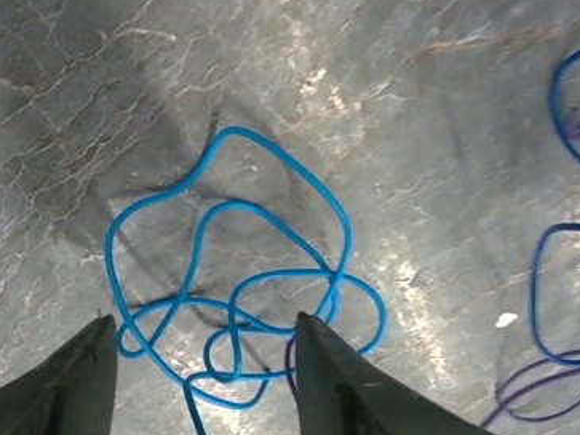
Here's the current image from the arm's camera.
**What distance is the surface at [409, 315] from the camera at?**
20.4 centimetres.

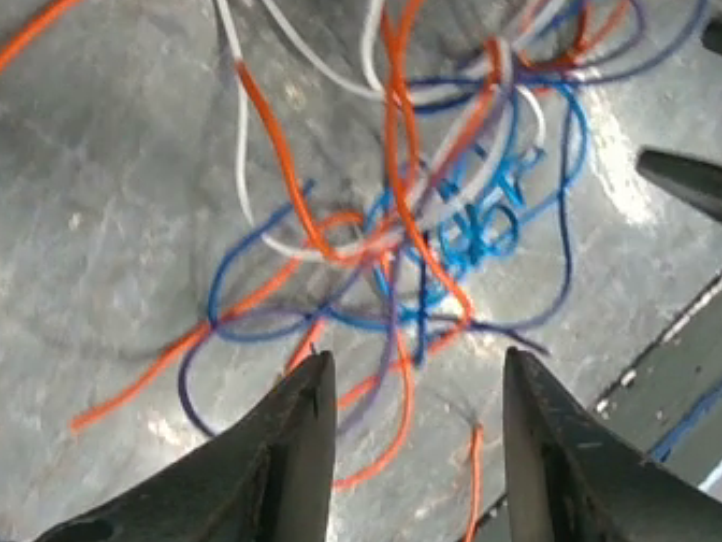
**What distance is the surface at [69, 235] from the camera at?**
18.0 centimetres.

